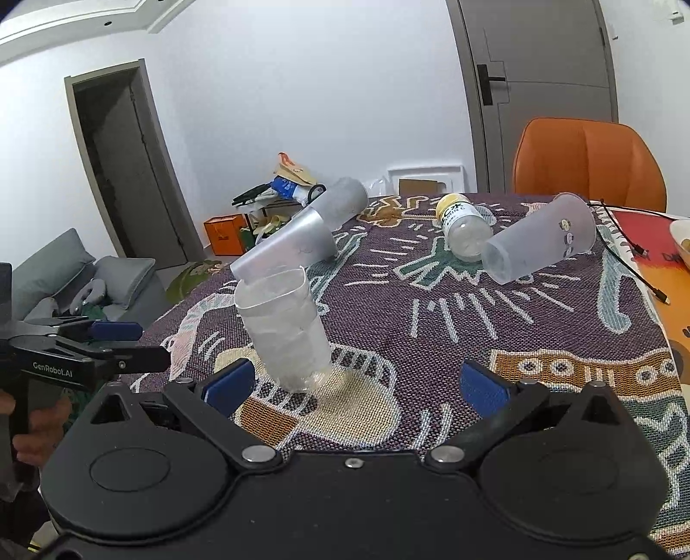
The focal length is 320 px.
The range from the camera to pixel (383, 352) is 1 foot.
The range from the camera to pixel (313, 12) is 5 feet.
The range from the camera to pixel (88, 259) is 5 feet.
